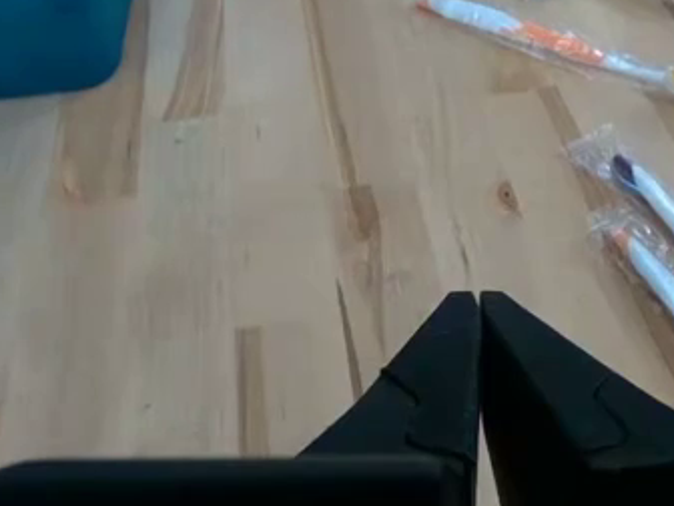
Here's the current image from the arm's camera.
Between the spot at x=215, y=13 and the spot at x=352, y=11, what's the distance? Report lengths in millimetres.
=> 82 millimetres
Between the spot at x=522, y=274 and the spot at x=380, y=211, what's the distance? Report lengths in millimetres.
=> 71 millimetres
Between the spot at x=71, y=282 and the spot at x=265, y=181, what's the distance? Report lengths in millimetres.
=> 94 millimetres
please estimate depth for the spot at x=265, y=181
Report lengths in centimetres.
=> 31.8 centimetres
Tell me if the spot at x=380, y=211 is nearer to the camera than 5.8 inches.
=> no
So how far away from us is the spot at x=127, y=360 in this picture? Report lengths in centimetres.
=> 27.3 centimetres
